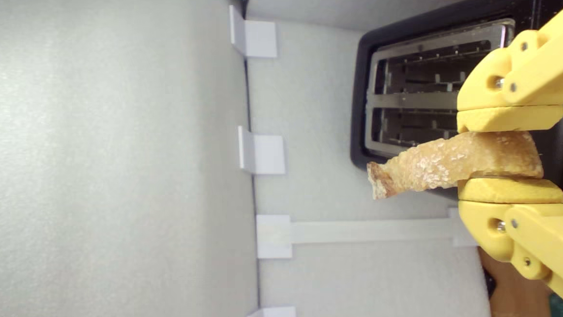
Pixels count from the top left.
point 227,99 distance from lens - 0.594 m.
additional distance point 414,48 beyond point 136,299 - 0.129 m.
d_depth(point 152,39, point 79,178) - 0.116 m.
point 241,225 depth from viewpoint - 0.550 m.
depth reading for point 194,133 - 0.495 m.
